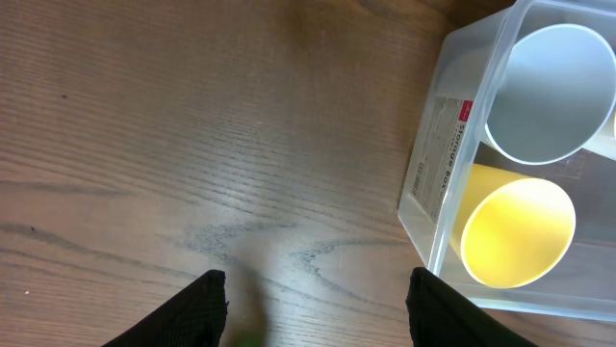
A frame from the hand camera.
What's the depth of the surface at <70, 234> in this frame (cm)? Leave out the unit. 27.2
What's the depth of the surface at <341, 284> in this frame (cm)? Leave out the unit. 30.6
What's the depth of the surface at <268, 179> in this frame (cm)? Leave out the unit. 27.0
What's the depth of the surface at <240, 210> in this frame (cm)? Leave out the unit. 27.6
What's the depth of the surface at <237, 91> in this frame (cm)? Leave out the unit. 24.6
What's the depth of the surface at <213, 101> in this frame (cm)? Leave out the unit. 24.7
